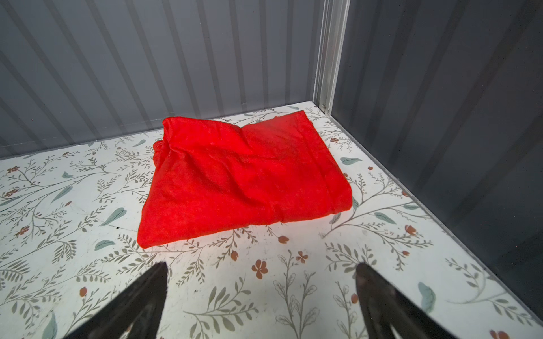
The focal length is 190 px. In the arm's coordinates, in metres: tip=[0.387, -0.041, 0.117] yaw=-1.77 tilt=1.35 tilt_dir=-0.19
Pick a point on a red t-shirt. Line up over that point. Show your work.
Red t-shirt: pixel (243, 179)
Spot straight below the gripper: (266, 332)
Gap right in the picture ≈ -0.023 m
Gap up in the picture ≈ 0.134 m
Picture right, in the arm's axes = (cos(yaw), sin(yaw)) = (cos(-1.77), sin(-1.77)) = (-0.198, -0.980)
Picture up, in the arm's axes = (-sin(yaw), cos(yaw)) = (0.980, -0.198)
Move = gap right × picture right + gap up × picture up = -0.023 × (-0.198, -0.980) + 0.134 × (0.980, -0.198) = (0.136, -0.004) m
Goal = tip + move = (0.387, -0.041) + (0.136, -0.004) = (0.523, -0.045) m
Distance to move = √(0.136² + (-0.004)²) = 0.136 m
Lined up already (within 0.02 m)? 0.136 ≥ 0.02, so no
